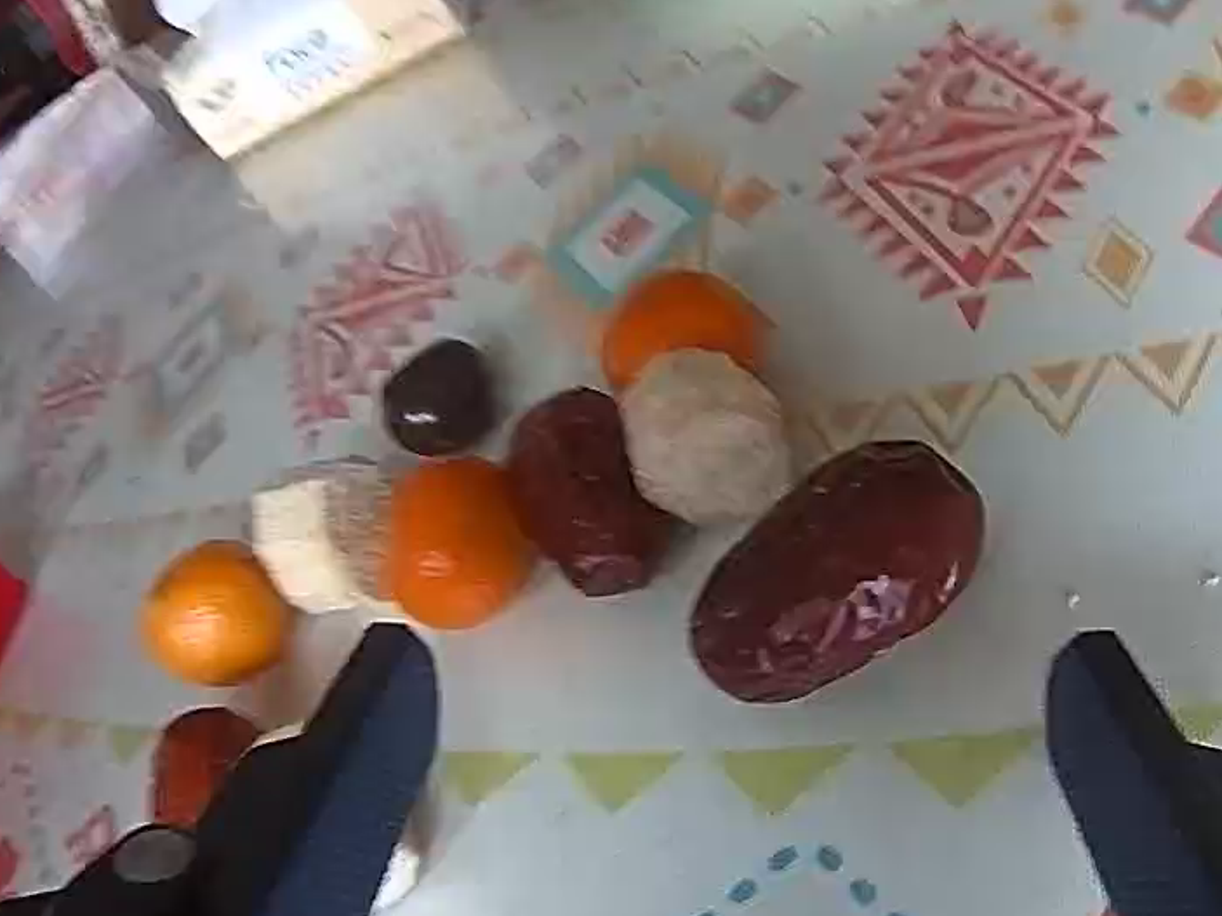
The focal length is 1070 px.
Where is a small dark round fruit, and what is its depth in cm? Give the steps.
Pixel: (437, 397)
Edges: (381, 407), (497, 391)
Size in the image = √((497 - 381)² + (407 - 391)²) = 117 px
Physical size ≈ 2.8 cm
Distance from the camera = focal length × physical size / size in the image = 1070 × 2.8 / 117 = 25.6 cm
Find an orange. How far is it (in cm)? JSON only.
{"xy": [454, 544], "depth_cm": 19.5}
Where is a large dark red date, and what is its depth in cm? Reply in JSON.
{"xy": [836, 570], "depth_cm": 15.9}
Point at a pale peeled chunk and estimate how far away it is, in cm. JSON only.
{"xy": [706, 435], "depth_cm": 19.0}
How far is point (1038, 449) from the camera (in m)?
0.188
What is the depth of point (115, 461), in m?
0.333
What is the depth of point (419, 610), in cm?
19.9
